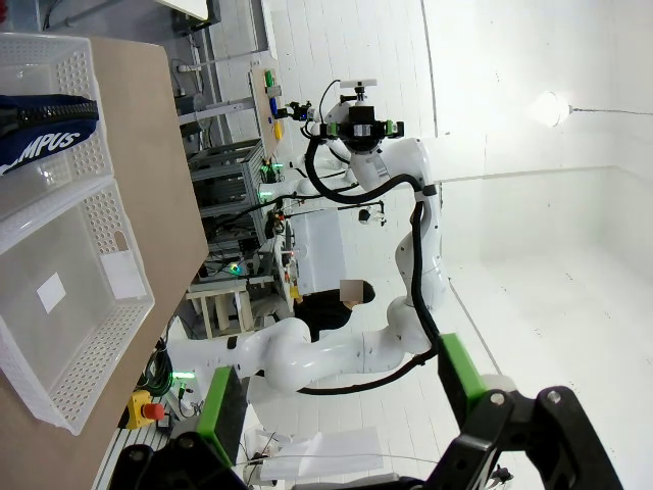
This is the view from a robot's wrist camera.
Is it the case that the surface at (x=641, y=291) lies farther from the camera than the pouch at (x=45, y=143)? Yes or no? Yes.
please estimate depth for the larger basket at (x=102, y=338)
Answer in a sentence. From where the picture was taken, the larger basket at (x=102, y=338) is about 0.46 metres away.
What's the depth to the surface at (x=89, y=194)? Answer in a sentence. In this image, the depth of the surface at (x=89, y=194) is roughly 0.40 metres.
